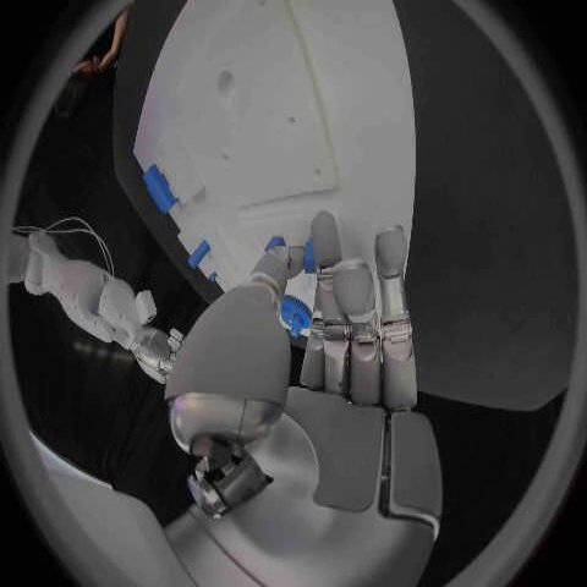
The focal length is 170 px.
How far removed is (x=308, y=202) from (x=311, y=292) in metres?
0.10

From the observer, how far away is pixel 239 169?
12.0 centimetres

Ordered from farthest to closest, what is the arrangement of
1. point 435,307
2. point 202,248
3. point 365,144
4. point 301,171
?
1. point 202,248
2. point 435,307
3. point 301,171
4. point 365,144

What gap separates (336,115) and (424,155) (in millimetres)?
54

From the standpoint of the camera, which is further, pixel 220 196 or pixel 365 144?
pixel 220 196

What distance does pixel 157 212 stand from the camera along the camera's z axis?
31.1 centimetres

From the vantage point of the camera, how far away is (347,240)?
12.9 cm

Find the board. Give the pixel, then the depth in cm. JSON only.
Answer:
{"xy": [257, 110], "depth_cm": 8.0}

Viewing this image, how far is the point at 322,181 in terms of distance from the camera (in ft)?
0.32

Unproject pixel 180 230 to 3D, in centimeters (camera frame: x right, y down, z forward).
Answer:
(-26.6, -11.7, 31.4)

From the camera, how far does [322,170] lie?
0.305 ft

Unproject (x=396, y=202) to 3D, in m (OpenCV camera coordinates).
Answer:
(0.066, -0.048, 0.091)

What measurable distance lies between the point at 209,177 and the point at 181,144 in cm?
4.8

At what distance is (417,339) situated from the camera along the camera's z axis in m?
0.18

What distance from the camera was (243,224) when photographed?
0.17 meters

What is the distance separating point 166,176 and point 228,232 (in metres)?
0.11

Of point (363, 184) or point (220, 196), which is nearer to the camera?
point (363, 184)

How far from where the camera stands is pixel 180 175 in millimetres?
141
